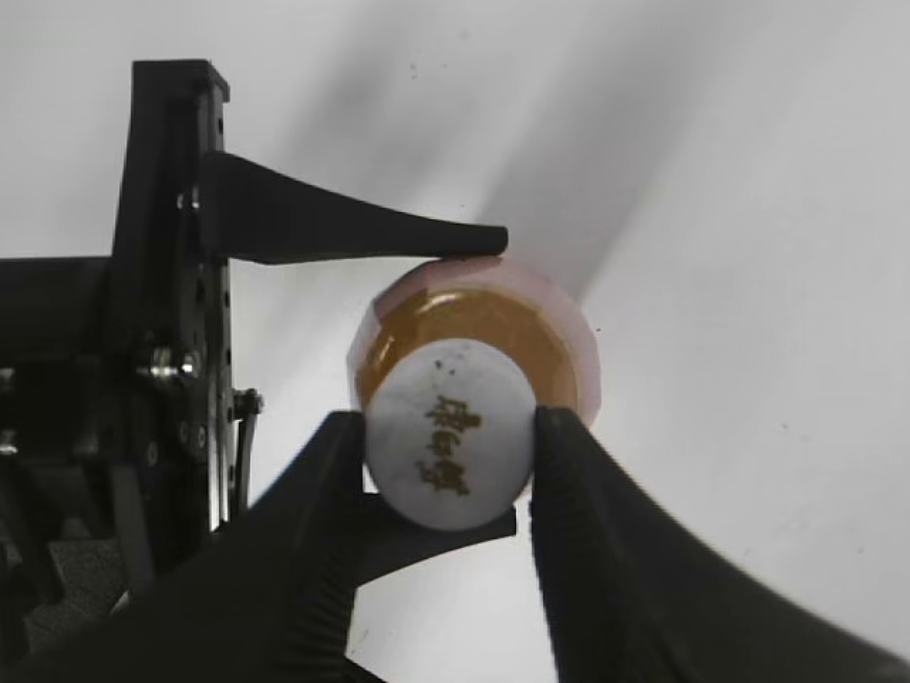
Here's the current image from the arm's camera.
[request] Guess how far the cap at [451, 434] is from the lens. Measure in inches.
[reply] 4.5
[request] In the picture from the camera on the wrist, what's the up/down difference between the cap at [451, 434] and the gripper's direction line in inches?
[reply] 0.3 up
